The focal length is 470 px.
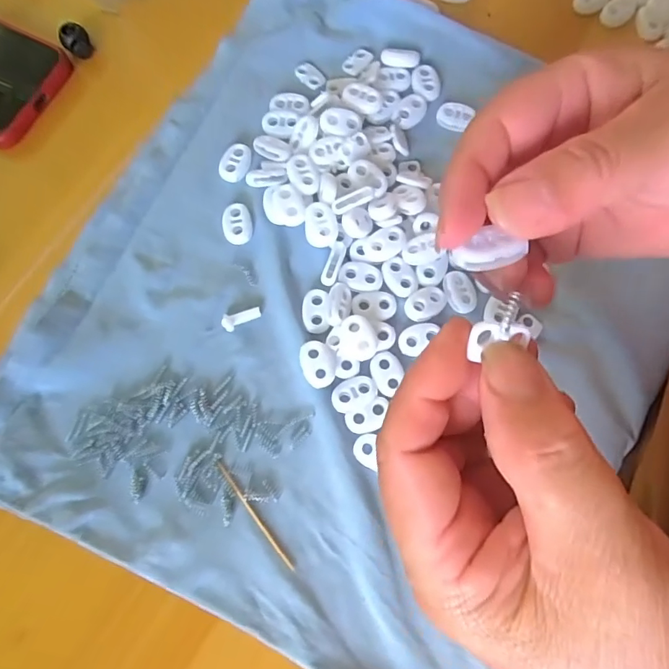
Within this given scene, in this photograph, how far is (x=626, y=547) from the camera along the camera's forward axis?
10.7cm

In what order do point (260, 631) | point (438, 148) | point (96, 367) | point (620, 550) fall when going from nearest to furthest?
point (620, 550), point (260, 631), point (96, 367), point (438, 148)

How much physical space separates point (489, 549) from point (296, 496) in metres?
0.116

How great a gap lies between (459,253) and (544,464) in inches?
2.52

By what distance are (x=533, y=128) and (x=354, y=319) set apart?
0.371ft

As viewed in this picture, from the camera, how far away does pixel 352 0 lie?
28.3 centimetres

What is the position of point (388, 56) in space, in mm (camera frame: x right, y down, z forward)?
(30, -158, 269)

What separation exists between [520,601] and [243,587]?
0.134 m

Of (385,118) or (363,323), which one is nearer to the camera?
(363,323)

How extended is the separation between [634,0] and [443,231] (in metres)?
0.271

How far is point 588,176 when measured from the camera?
0.428 feet

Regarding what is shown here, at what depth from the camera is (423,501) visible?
0.123 m

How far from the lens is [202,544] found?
212 millimetres

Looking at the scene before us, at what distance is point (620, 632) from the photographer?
0.348 ft

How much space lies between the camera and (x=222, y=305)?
0.240 m

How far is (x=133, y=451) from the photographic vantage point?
22.2 cm

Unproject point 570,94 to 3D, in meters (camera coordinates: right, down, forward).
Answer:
(0.072, -0.073, 0.144)

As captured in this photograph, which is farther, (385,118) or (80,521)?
(385,118)

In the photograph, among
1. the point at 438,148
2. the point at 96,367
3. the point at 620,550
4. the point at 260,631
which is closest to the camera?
the point at 620,550

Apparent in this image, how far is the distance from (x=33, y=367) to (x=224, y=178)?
0.134 metres

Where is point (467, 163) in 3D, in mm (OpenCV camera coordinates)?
(39, -50, 138)

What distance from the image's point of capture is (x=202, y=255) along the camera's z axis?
248 millimetres

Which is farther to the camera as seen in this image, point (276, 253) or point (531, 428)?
point (276, 253)
